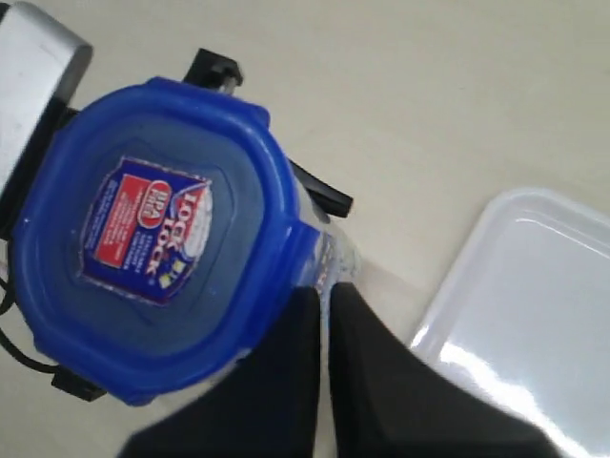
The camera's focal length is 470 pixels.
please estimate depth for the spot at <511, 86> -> approx. 33.5 centimeters
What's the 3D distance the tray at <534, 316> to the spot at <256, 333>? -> approx. 22.9 centimeters
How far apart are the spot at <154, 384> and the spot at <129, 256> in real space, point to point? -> approx. 3.2 centimeters
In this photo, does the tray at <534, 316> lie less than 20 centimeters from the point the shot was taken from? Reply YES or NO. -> NO
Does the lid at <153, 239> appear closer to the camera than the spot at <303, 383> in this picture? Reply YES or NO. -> NO
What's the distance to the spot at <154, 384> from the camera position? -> approx. 11.2 centimeters
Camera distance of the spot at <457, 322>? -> approx. 29.1 centimeters
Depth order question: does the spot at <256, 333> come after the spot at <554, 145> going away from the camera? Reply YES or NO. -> NO
